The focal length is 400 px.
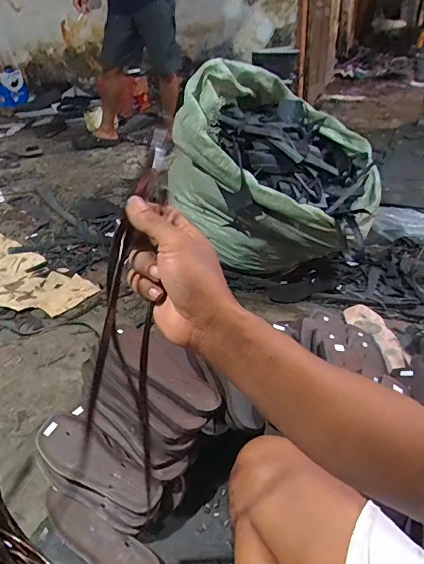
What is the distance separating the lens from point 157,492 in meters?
0.625

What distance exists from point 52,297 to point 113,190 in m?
0.642

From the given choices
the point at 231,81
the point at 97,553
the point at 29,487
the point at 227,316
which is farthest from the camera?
the point at 231,81

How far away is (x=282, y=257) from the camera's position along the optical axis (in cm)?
113.6

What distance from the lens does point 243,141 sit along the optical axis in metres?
0.970

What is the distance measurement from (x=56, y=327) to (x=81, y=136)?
1.451m

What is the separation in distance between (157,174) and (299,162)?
84.6 cm

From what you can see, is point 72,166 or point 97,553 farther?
point 72,166

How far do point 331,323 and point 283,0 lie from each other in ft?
6.068

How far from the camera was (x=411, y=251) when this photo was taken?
53.08 inches

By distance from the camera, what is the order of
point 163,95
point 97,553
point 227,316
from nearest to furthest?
point 227,316
point 97,553
point 163,95

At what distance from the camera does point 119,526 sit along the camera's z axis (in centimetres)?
63.0

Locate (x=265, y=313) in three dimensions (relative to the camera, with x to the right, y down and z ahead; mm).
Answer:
(146, 87, 1111)

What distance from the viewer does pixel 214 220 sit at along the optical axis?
3.666 ft

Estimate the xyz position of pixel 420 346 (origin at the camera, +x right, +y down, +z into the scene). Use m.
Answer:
(0.493, 0.153, 0.951)

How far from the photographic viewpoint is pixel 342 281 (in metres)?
1.249

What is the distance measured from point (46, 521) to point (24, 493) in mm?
85

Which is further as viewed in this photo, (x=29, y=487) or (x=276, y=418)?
(x=29, y=487)

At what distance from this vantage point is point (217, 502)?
0.696m

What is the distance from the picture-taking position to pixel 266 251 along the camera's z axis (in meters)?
1.119

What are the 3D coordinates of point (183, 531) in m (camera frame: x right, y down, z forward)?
(-0.047, 0.413, 0.665)

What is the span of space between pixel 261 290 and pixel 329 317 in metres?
0.289
